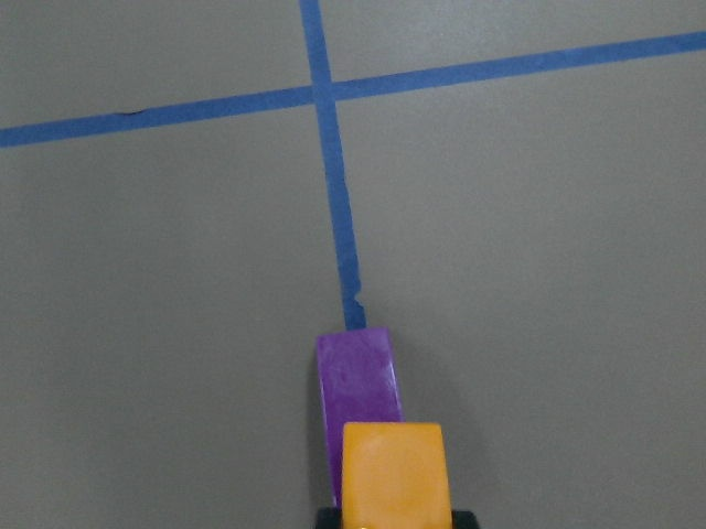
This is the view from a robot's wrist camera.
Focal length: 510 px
(1) Under 490 millimetres from the camera, the spot at pixel (x=11, y=66)? Reply YES or NO.
Solution: YES
(2) Work out how far the spot at pixel (x=332, y=25) is from the camera's viewpoint.
Solution: 261 millimetres, roughly.
(3) Estimate the distance from the camera to the spot at pixel (x=663, y=376).
Solution: Depth: 233 millimetres.
(4) Along the viewing direction, how far away is the spot at pixel (x=139, y=101)?
Solution: Close to 255 millimetres.
(5) what is distance of the spot at pixel (x=98, y=32) to the camera
Solution: Approximately 261 millimetres.
